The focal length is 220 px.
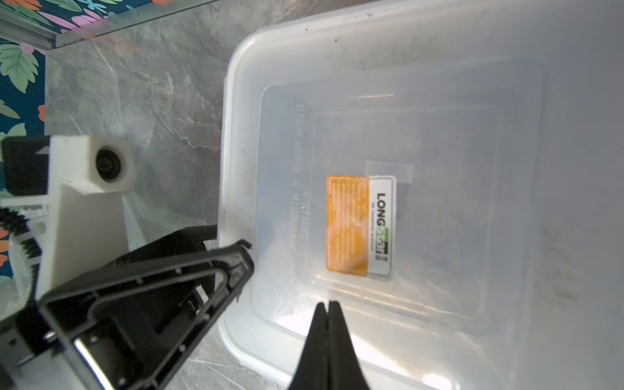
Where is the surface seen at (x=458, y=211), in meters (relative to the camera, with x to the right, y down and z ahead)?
(0.096, 0.013, 0.149)

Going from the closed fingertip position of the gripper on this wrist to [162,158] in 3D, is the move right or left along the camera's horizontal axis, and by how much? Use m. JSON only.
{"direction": "left", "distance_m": 0.195}

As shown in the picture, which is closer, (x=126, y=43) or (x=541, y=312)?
(x=541, y=312)

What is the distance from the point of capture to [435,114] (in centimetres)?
15.1

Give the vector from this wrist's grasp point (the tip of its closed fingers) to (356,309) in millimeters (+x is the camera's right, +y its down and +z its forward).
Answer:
(31, 40, 84)

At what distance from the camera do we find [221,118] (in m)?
0.231

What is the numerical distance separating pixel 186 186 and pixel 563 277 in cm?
32.9

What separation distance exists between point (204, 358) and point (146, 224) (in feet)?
0.567

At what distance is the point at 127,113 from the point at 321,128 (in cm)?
30.0

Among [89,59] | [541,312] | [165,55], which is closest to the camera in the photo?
[541,312]

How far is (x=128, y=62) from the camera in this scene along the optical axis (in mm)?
302

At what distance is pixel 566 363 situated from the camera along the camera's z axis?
0.424 ft

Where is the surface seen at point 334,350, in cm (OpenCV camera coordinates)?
(0.5, 4.5, 6.7)

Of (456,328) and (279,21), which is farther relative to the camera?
(279,21)

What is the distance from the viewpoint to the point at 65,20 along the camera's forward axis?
0.365 m

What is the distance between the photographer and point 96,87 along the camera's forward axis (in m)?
0.338

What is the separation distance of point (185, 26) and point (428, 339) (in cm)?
37.7

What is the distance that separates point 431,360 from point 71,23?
655mm

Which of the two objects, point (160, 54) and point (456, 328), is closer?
point (456, 328)

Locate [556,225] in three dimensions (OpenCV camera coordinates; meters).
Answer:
(0.142, 0.019, 0.129)

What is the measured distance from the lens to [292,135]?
19.1 cm

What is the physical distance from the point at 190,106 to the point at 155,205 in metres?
0.127

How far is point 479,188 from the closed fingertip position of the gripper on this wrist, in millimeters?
128

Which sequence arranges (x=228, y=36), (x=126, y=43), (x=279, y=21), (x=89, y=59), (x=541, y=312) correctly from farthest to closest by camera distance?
(x=89, y=59), (x=126, y=43), (x=228, y=36), (x=279, y=21), (x=541, y=312)

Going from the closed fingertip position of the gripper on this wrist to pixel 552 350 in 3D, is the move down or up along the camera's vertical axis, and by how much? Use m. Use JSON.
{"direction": "down", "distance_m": 0.040}

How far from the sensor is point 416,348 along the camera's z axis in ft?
0.532

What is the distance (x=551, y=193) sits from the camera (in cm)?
13.0
